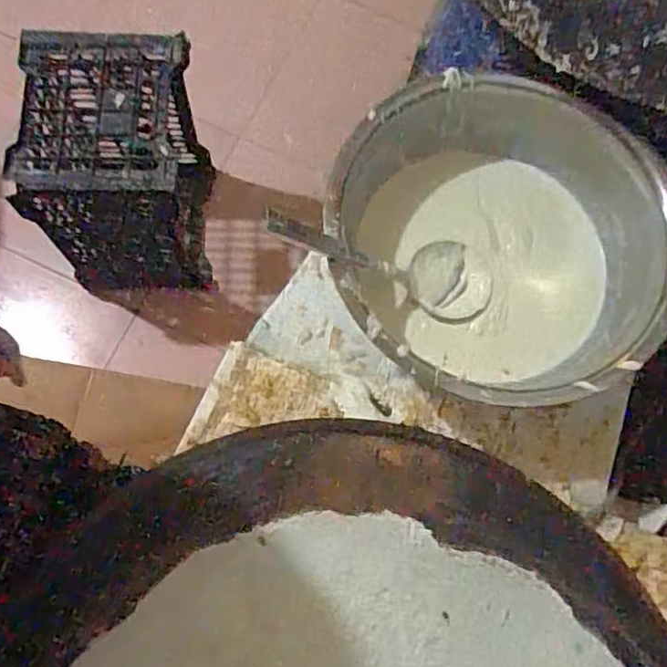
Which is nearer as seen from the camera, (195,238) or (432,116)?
(432,116)

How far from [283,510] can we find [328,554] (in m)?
0.047

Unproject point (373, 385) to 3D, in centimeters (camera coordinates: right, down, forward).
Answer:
(5.2, 6.9, 84.2)

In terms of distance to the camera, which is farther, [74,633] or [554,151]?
[554,151]

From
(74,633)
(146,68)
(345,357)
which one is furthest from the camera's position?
(146,68)

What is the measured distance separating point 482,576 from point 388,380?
37.9cm

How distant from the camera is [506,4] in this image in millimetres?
786

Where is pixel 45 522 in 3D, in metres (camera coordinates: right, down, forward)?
(-0.234, 0.153, 0.505)

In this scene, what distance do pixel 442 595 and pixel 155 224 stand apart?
45.52 inches

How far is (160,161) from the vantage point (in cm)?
104.7

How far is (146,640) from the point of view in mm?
461

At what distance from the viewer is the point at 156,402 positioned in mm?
1409

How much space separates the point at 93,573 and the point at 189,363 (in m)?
0.954

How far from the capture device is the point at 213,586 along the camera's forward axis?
471 millimetres

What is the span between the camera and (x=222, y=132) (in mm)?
1619

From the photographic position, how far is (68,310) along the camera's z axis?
1372mm

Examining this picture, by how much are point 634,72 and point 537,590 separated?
0.592 m

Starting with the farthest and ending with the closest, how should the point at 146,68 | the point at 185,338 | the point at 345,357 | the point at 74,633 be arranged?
the point at 185,338, the point at 146,68, the point at 345,357, the point at 74,633

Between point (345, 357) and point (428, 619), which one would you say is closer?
point (428, 619)

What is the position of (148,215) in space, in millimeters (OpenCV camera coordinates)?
(-419, -266, 1422)

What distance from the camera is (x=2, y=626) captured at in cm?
46.6

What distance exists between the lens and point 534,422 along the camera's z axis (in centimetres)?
82.9

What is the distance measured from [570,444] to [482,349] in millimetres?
166
